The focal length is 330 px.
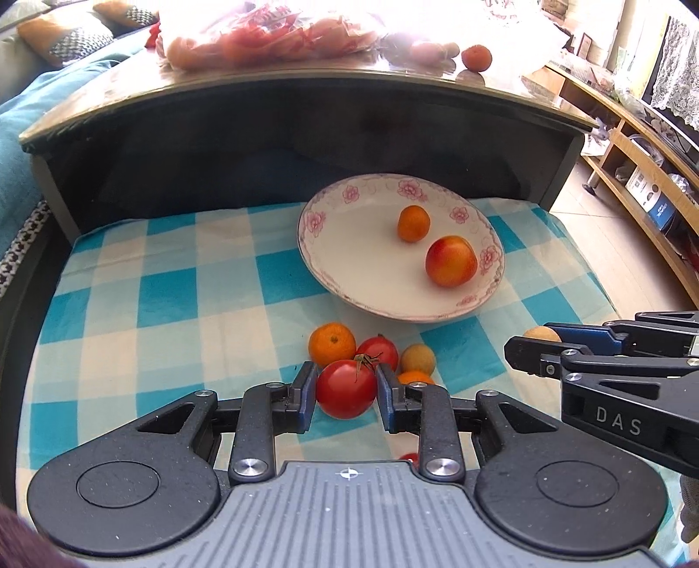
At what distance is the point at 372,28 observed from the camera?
0.866ft

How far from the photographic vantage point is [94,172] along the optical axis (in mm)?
237

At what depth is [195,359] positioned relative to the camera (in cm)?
22.1

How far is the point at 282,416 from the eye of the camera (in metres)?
0.10

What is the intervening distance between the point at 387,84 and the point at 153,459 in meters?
0.29

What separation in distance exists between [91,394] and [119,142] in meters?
0.22

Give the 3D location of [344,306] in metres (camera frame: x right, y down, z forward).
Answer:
(-0.002, 0.009, 0.265)

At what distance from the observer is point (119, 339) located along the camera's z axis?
0.22 metres

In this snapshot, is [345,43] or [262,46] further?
[345,43]

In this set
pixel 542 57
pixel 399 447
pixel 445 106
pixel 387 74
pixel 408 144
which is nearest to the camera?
pixel 399 447

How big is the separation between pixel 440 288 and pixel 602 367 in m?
0.17

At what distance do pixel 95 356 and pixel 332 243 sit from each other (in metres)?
0.23

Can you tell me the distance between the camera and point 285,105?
244 mm

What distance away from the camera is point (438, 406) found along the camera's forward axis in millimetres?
91

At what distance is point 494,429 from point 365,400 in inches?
2.87

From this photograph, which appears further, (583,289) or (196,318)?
(583,289)

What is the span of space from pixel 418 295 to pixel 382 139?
0.15 metres

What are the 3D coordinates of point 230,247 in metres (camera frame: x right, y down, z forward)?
(-0.111, -0.044, 0.292)

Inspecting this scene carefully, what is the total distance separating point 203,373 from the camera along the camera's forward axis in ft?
0.71

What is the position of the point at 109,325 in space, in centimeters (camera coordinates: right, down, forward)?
(-20.3, 2.6, 22.2)

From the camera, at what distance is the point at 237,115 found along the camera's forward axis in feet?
0.79

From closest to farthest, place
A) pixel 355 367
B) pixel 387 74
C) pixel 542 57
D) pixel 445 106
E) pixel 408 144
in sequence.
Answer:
pixel 355 367 → pixel 387 74 → pixel 445 106 → pixel 408 144 → pixel 542 57

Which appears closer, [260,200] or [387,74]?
[387,74]
